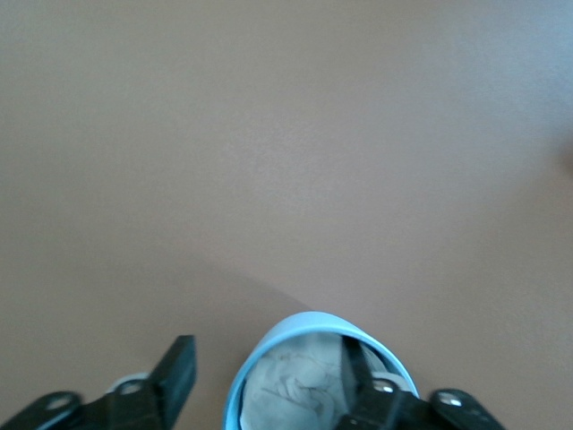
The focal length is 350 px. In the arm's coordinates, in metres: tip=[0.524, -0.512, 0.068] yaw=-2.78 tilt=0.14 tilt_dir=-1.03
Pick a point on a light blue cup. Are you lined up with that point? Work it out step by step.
Light blue cup: at (315, 377)
Where the gripper would land: (267, 350)
Offset right in the image ≈ 0.022 m
Offset up in the image ≈ -0.010 m
Image right, in the arm's axes = (cos(yaw), sin(yaw)) = (cos(-2.78), sin(-2.78)) = (-0.935, -0.354)
Image up, in the arm's axes = (-sin(yaw), cos(yaw)) = (0.354, -0.935)
Move = offset right × image right + offset up × image up = 0.022 × (-0.935, -0.354) + (-0.010) × (0.354, -0.935) = (-0.024, 0.002) m
Goal = tip + move = (0.524, -0.512) + (-0.024, 0.002) = (0.500, -0.510) m
Distance to move = √((-0.024)² + 0.002²) = 0.024 m
Lined up (within 0.02 m)? 0.024 ≥ 0.02, so no
